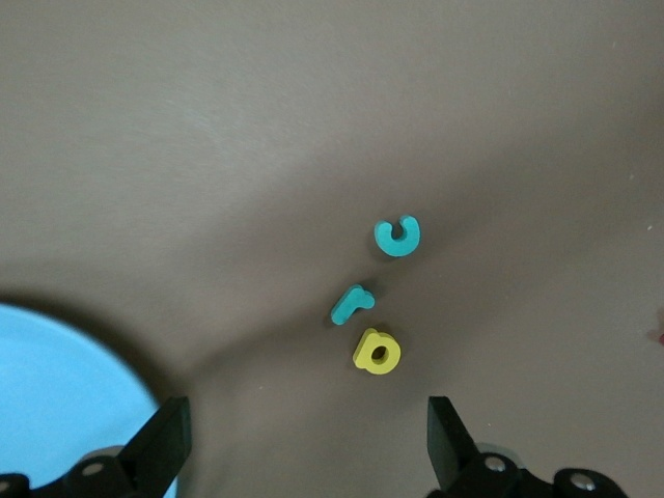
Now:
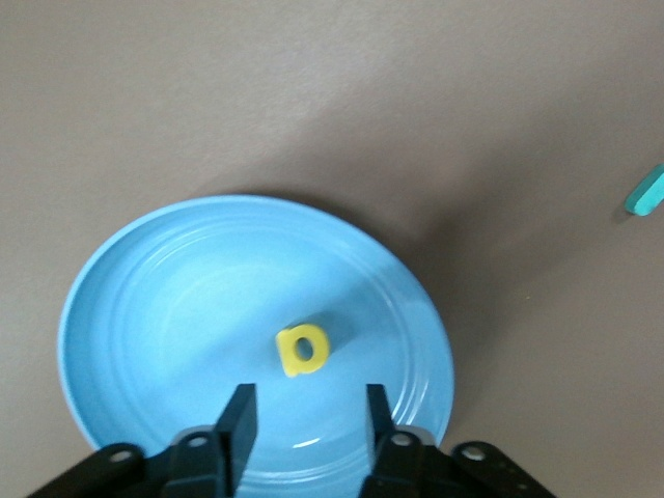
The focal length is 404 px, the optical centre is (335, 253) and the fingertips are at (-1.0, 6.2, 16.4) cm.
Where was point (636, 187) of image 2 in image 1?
[337, 301]
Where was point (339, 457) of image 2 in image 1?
out of view
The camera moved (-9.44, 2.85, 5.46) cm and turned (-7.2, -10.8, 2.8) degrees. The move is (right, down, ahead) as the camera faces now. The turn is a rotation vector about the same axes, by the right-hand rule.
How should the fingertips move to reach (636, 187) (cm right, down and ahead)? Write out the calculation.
In image 1: (337, 301)
Lens distortion: small
Without the rotation = (337, 301) rotated by (7.2, 10.8, -2.8) degrees = (415, 248)
Shift in x = 415 - 636 = -221 px
Pixels from centre = 415 - 335 = 80 px
Depth = (focal length × move right - pixels from centre × move ahead) / shift = (404 × (-9.44) - 80 × 5.46) / (-221) = (-3813.76 - 436.8) / (-221) = -4250.56 / (-221) = 19.2 cm
Right of the camera ≈ 14.5 cm
Down from the camera ≈ -3.2 cm
Offset = (right, down, depth) - fingertips = (14.5, -3.2, 19.2) - (-1.0, 6.2, 16.4) = (15.5, -9.4, 2.8) cm
Would the fingertips close on that exact spot? no
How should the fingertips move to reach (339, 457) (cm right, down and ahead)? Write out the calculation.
In image 1: out of view, so can't triangulate
Depth ≈ 22.9 cm
Right of the camera = (x - centre x) × depth / focal length = (339 - 335) × 22.9 / 404 = 0.2 cm
Down from the camera = (y - centre y) × depth / focal length = (457 - 253) × 22.9 / 404 = 11.6 cm
Offset = (right, down, depth) - fingertips = (0.2, 11.6, 22.9) - (-1.0, 6.2, 16.4) = (1.2, 5.4, 6.5) cm
Would the fingertips close on that exact spot? no
